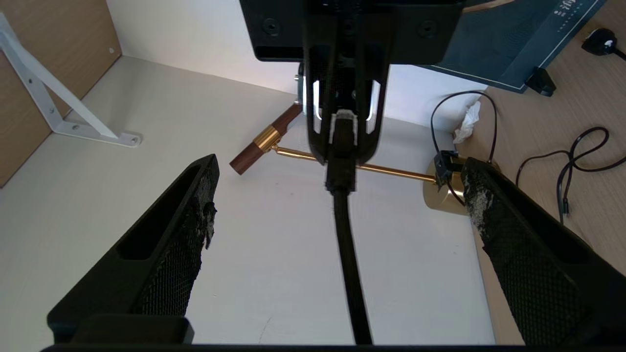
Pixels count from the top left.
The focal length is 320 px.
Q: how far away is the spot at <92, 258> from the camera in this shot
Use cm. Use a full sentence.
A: By my estimate, the spot at <92, 258> is 51.4 cm from the camera.
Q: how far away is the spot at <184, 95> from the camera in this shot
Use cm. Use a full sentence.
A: The camera sees the spot at <184, 95> at a depth of 76.1 cm.
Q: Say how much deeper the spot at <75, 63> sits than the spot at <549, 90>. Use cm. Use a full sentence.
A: The depth of the spot at <75, 63> minus the depth of the spot at <549, 90> comes out to 14.2 cm.
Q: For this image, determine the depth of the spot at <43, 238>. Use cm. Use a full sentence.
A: The spot at <43, 238> appears at a camera distance of 52.3 cm.
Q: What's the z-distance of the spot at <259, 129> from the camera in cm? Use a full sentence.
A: The spot at <259, 129> appears at a camera distance of 72.7 cm.
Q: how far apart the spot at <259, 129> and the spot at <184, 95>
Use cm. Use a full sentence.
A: Taking depth into account, the spot at <259, 129> and the spot at <184, 95> are 20.7 cm apart.
